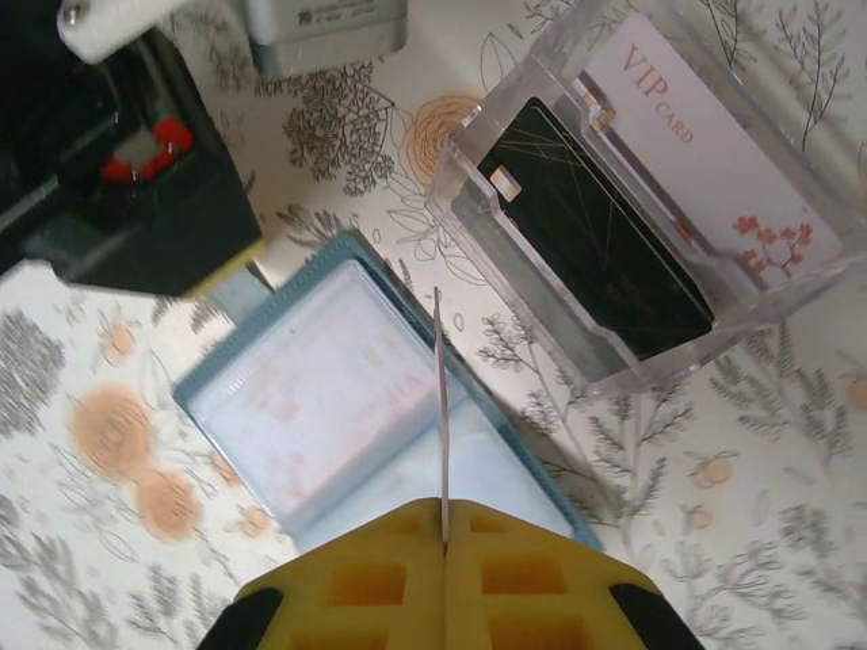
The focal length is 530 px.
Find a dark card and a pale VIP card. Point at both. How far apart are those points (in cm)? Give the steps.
Dark card: at (556, 192), depth ≈ 16.5 cm
Pale VIP card: at (714, 172), depth ≈ 14.6 cm
Gap in the image plane ≈ 4.0 cm
Depth gap = 16.5 - 14.6 = 1.9 cm
Total distance = sqrt(gap in the image plane^2 + depth gap^2) = sqrt(4.0^2 + 1.9^2) = 4.4 cm
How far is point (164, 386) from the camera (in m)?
0.229
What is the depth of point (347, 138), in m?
0.212
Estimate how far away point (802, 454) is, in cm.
19.7
